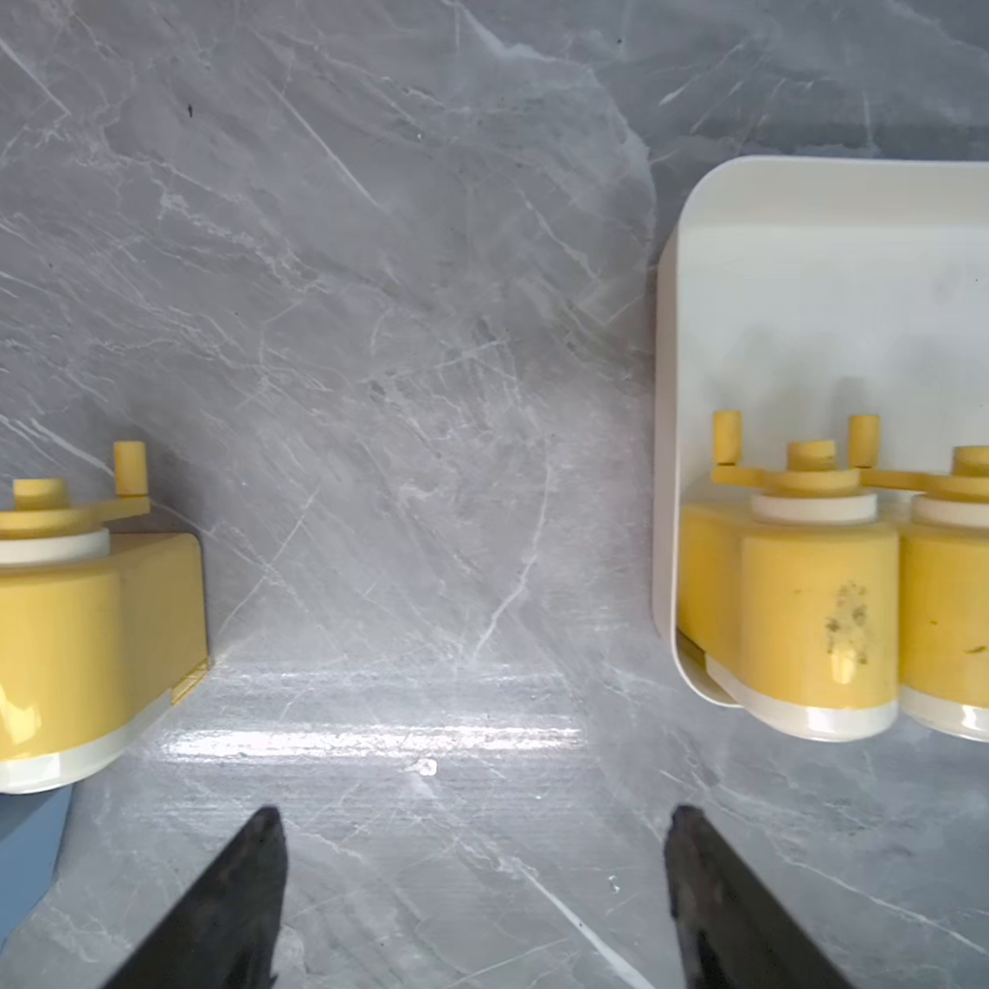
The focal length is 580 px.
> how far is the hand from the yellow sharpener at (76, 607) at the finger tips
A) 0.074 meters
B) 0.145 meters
B
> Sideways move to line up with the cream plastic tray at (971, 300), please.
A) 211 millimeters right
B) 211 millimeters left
A
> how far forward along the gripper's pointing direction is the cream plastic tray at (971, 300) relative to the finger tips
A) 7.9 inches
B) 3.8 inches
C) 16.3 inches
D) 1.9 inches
A
